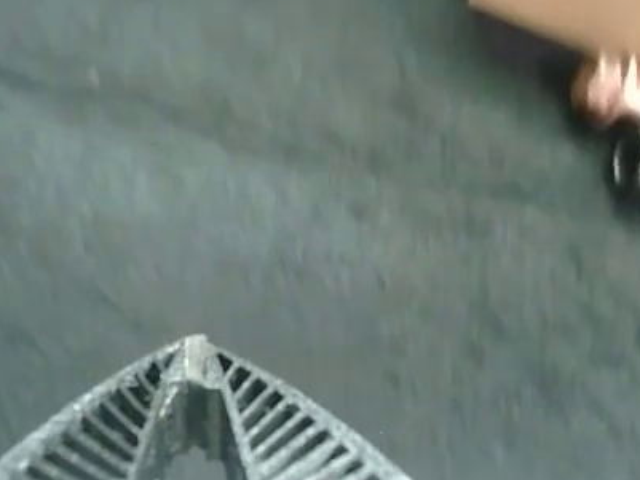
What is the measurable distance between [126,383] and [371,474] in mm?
40

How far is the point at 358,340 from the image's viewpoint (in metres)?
0.160

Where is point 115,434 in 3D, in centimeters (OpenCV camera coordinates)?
(-2.7, 2.6, 9.5)

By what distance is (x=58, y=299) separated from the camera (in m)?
0.147

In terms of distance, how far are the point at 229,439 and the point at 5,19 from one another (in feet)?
0.392

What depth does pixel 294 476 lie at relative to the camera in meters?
0.092

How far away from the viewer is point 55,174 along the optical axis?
0.157m

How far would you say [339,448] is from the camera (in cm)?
9.7

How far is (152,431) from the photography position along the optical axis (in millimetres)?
99

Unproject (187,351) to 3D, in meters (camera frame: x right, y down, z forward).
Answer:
(-0.021, 0.018, 0.116)

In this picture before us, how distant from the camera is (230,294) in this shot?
0.157 m

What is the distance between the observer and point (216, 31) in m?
0.181

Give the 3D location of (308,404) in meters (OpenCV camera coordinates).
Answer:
(-0.002, 0.024, 0.105)

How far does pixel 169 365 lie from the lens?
0.372 feet
